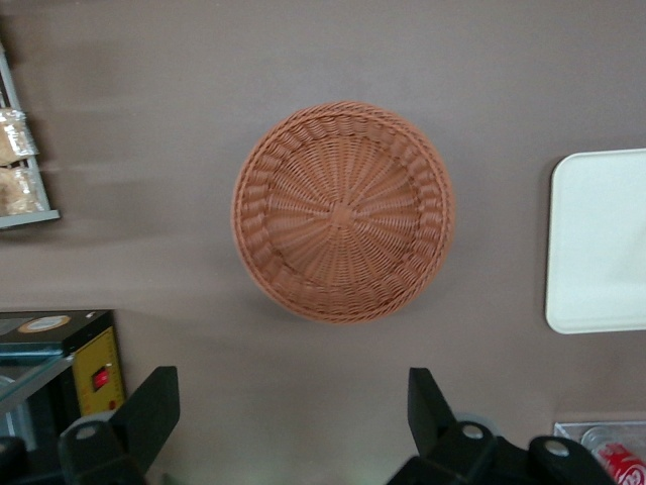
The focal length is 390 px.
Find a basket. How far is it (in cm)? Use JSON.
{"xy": [344, 214], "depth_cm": 56.0}
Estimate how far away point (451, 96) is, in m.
0.53
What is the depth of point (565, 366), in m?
0.60
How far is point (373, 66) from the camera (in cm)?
52.6
